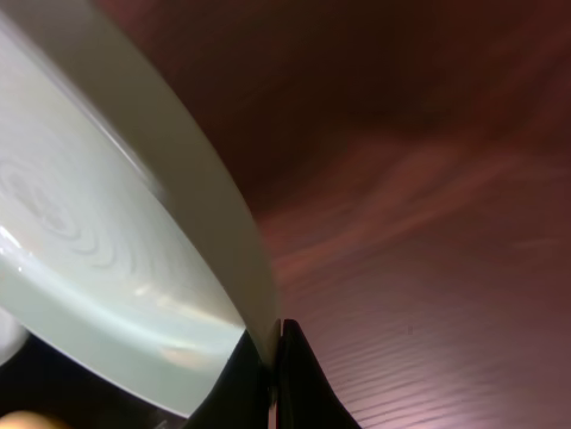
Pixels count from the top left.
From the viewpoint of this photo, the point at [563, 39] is 7.3 inches away.
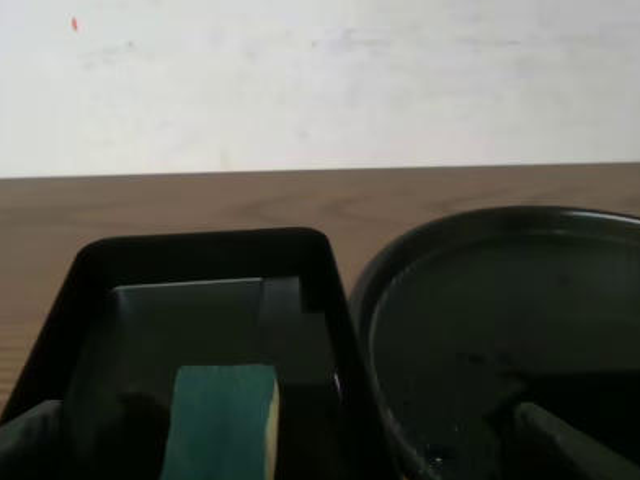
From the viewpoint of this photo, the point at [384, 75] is 22.7 inches away.
